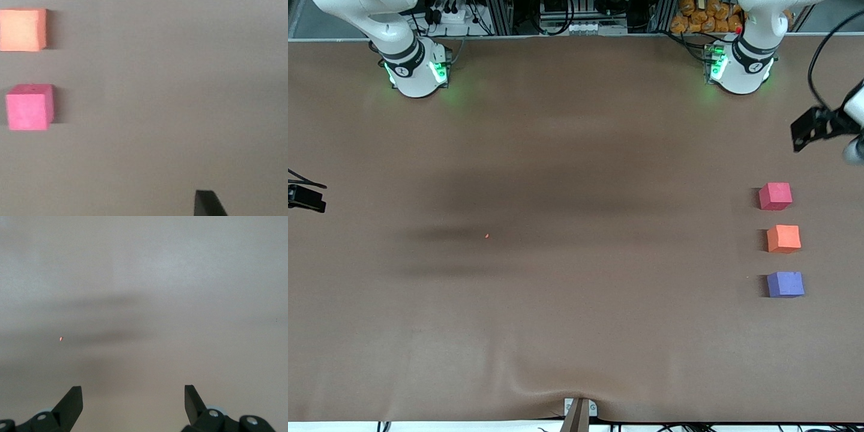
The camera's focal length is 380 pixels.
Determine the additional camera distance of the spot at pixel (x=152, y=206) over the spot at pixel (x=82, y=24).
roughly 10.3 centimeters
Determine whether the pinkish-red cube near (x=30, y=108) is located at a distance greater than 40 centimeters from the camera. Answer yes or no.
yes
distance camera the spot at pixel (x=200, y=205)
roughly 15.1 centimeters
